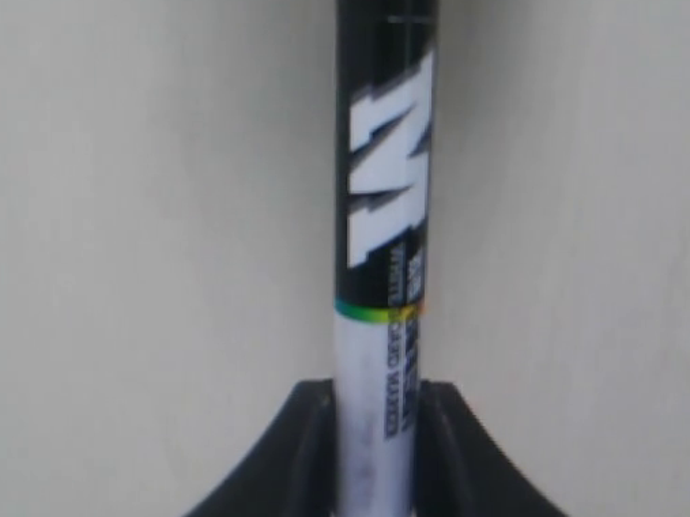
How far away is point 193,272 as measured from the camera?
0.164 meters

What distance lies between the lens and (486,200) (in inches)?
5.74

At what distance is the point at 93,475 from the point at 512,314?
0.393 feet

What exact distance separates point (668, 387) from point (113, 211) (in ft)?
0.442

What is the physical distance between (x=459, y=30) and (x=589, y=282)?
0.201 ft

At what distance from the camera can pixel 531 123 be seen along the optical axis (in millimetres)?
140

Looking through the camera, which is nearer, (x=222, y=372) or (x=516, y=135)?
(x=516, y=135)

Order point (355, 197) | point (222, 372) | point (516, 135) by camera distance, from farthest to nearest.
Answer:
1. point (222, 372)
2. point (516, 135)
3. point (355, 197)

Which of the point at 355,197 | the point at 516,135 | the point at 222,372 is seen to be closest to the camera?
the point at 355,197

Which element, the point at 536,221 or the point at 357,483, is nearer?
the point at 357,483

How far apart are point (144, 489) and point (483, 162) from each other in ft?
0.406

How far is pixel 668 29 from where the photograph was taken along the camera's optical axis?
13.0cm

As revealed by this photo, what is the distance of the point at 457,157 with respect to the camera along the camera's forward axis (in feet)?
0.474

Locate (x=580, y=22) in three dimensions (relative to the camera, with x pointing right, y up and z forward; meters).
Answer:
(0.047, 0.047, 0.133)

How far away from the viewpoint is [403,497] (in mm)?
106

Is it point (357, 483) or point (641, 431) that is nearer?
point (357, 483)

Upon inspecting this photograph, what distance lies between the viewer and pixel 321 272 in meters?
0.157

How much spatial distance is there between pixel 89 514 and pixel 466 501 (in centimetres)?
14.5

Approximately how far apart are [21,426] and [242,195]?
3.60 inches

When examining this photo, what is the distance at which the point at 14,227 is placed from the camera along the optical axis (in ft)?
0.555

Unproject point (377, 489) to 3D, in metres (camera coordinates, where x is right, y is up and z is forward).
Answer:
(0.005, -0.035, 0.103)

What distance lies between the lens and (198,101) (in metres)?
0.152

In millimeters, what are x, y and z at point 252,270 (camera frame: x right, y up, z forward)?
(-22, -3, 160)
